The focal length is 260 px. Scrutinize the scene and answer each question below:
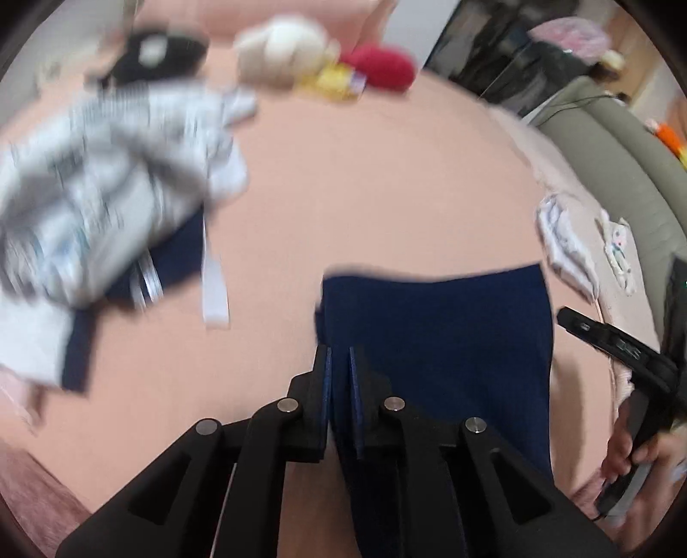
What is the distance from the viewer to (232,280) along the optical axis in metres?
0.158

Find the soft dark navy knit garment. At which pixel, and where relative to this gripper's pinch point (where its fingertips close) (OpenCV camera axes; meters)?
[438,339], offset (0.071, 0.003, 0.044)

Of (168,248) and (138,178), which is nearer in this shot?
(138,178)

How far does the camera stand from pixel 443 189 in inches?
11.71

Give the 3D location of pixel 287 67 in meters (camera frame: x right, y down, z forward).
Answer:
(-0.080, -0.349, 0.309)

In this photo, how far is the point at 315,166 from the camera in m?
0.238

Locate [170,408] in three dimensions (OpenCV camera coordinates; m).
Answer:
(-0.090, 0.066, 0.111)

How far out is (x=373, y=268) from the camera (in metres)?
0.201

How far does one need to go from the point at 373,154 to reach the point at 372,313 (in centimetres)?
20.5

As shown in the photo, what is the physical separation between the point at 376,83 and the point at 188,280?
539 millimetres

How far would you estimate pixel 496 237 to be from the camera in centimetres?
29.2

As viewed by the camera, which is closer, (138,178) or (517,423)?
(138,178)

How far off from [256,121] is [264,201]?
0.446 ft

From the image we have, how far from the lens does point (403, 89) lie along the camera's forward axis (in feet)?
1.547

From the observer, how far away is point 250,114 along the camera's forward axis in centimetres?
25.5

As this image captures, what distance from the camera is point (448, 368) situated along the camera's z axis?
167 mm

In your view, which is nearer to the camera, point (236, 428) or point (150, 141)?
point (236, 428)

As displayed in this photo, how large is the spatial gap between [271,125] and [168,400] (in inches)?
11.11
